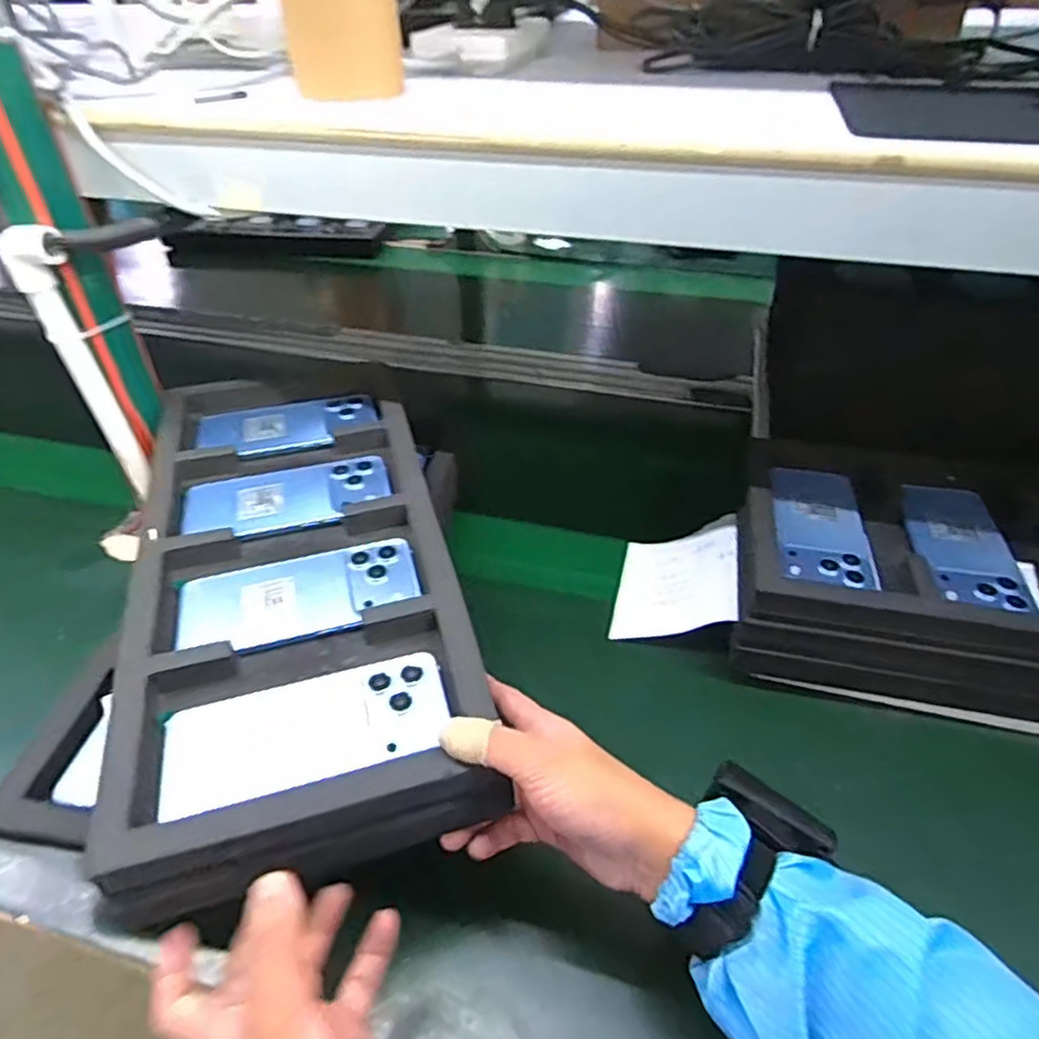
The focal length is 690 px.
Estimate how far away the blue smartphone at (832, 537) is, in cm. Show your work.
Edges: (827, 472), (827, 584)
Actual size across the line of sight ≈ 9.5 cm
Size in the image = 584 − 472 = 112 px
Depth = focal length × actual size / size in the image = 690 × 9.5 / 112 = 58.5 cm
